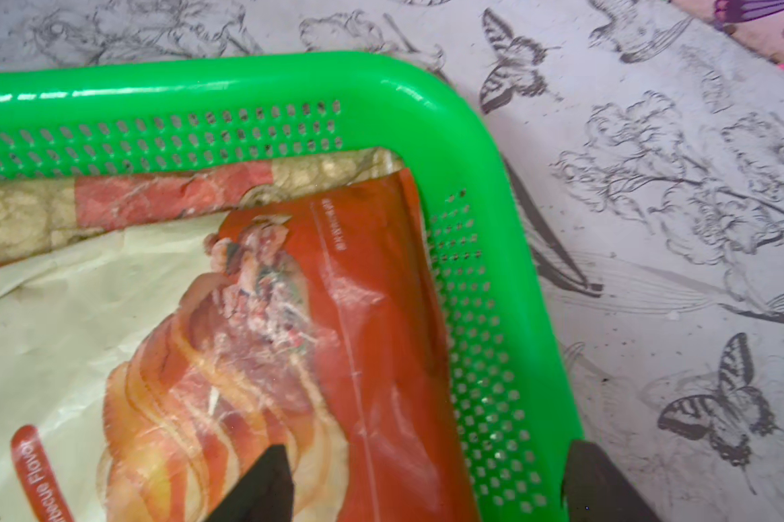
### What's the horizontal offset of the basket @ (132, 118) from the tool tip in this view?
134 millimetres to the left

### What distance is the basket @ (132, 118) from the camera at?
roughly 199 millimetres

### Up or down, going by the wrist camera, to point the end effector at the basket @ (132, 118)?
up

